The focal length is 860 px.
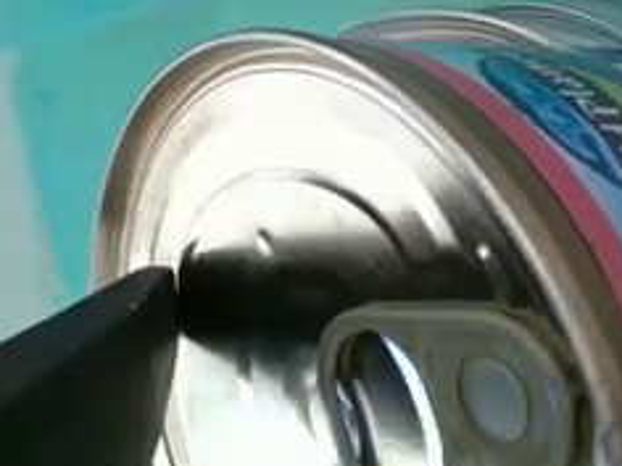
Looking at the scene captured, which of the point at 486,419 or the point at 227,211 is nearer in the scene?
the point at 486,419

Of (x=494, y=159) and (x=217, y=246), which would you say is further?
(x=217, y=246)

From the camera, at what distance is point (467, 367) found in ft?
0.274

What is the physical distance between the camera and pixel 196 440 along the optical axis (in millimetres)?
120

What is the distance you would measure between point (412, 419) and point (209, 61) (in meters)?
0.048

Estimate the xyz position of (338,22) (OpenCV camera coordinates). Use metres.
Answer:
(0.008, -0.057, 0.226)

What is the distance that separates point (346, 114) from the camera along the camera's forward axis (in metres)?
0.090

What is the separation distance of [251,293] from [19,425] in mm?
37

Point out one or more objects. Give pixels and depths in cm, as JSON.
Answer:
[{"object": "pull-tab lid", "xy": [457, 351], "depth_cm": 8.4}]

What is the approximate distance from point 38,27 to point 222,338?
0.213 meters

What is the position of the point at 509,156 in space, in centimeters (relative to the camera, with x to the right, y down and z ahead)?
(1.9, -0.7, 8.1)

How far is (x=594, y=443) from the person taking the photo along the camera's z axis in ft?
0.254

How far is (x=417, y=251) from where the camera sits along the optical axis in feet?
0.288

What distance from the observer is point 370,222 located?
0.091m

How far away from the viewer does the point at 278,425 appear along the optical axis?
0.108 m

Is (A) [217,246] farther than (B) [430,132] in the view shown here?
Yes

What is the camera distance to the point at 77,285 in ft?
1.037

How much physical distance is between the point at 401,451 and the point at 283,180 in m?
0.033
